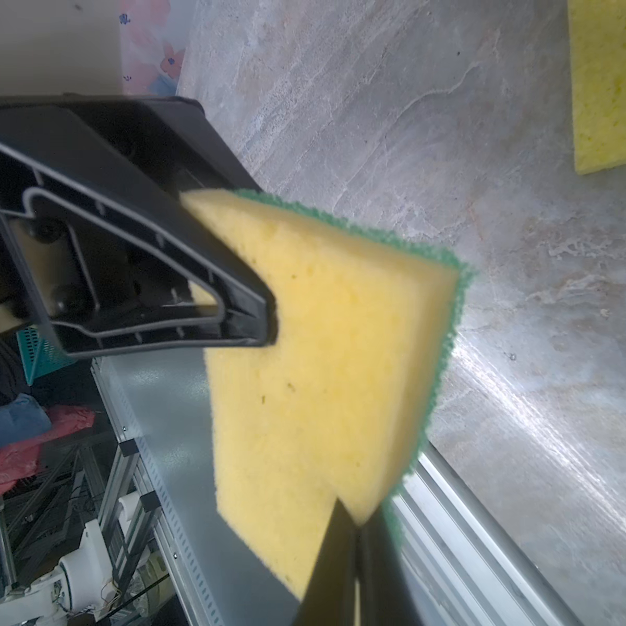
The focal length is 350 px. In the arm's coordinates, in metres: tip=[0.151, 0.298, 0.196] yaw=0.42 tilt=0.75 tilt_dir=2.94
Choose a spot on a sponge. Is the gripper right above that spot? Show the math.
Sponge: at (323, 402)
Going straight down, the gripper lands at: (526, 380)
Error right in the image: about -0.001 m
Error up in the image: about 0.031 m (as if seen from straight overhead; perspective puts the point's pixel below the landing spot)
Image right, in the arm's axes = (cos(yaw), sin(yaw)) = (cos(0.42), sin(0.42)) = (0.913, 0.408)
Image up, in the arm's axes = (-sin(yaw), cos(yaw)) = (-0.408, 0.913)
Move = error right * image right + error up * image up = -0.001 * (0.913, 0.408) + 0.031 * (-0.408, 0.913) = (-0.014, 0.028) m
Target = tip + move = (0.151, 0.298) + (-0.014, 0.028) = (0.137, 0.326) m
Distance to move = sqrt((-0.014)^2 + 0.028^2) = 0.031 m
Lined up (within 0.02 m)? 0.031 >= 0.02, so no
